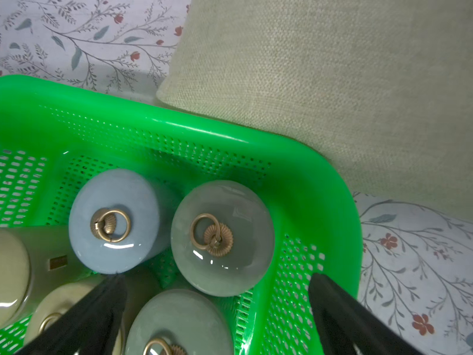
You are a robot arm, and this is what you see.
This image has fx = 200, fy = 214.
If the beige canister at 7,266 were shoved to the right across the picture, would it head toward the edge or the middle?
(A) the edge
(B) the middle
B
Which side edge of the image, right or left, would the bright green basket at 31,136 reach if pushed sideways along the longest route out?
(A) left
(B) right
B
